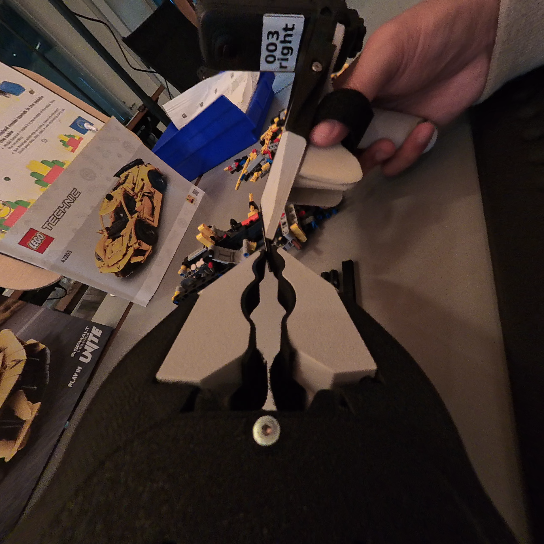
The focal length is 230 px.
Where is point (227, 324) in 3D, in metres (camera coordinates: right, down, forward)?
(-0.016, 0.019, 0.081)

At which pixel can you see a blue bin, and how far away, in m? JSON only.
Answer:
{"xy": [212, 138], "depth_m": 0.474}

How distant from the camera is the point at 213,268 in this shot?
26.3 cm

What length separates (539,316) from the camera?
11.0cm

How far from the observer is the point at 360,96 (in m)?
0.134

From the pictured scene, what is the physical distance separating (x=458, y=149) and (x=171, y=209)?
1.426ft

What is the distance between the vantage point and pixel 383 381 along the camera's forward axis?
6.4 cm

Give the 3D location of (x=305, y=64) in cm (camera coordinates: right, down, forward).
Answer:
(1.9, -11.8, 13.0)

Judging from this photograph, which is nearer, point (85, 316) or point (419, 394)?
point (419, 394)

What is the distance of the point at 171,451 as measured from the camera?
0.152ft

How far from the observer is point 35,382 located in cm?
33.0

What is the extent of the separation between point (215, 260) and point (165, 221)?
236 millimetres

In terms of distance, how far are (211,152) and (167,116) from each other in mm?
326

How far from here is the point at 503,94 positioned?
0.177 meters

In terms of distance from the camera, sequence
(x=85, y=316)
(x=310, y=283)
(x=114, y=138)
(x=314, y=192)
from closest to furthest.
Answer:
1. (x=310, y=283)
2. (x=314, y=192)
3. (x=114, y=138)
4. (x=85, y=316)

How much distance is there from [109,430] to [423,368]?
15.7 cm

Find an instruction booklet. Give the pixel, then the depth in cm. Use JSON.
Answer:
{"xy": [97, 212], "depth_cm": 35.3}

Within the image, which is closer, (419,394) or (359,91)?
(419,394)

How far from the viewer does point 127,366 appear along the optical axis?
0.219 feet
